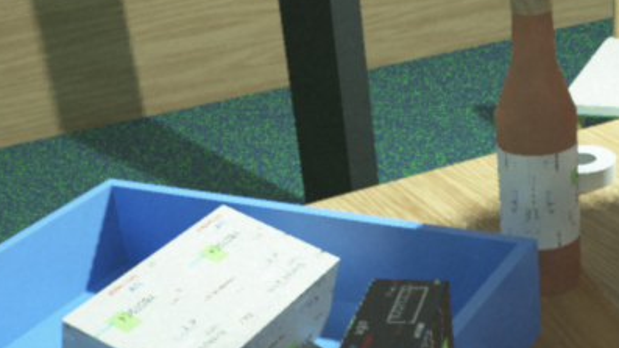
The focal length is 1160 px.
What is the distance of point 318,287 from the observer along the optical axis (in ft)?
2.633

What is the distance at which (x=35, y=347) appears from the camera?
0.882 m

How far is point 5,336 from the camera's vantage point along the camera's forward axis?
2.907 ft

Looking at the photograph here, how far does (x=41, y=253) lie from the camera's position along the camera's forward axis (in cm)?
90.9

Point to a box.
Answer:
[205,314]

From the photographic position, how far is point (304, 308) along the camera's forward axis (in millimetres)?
794

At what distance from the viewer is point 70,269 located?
3.081 feet

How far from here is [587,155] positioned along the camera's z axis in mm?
1060

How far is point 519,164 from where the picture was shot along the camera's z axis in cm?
82.4
